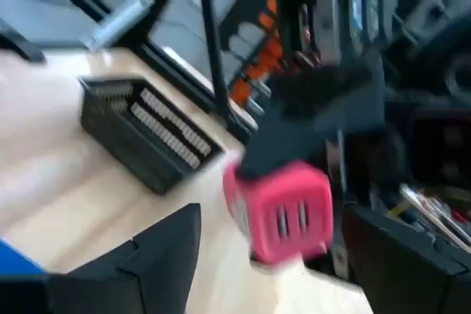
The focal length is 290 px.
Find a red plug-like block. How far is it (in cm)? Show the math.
Position in the image: (278, 204)
Edge pixels: (231, 214), (331, 211)
Apparent size = √((331 - 231)² + (214 - 211)²) = 100 px
True size ≈ 3.7 cm
Depth = focal length × true size / apparent size = 290 × 3.7 / 100 = 10.7 cm
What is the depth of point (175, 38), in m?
3.351
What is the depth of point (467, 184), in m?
0.143
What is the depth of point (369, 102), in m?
0.135
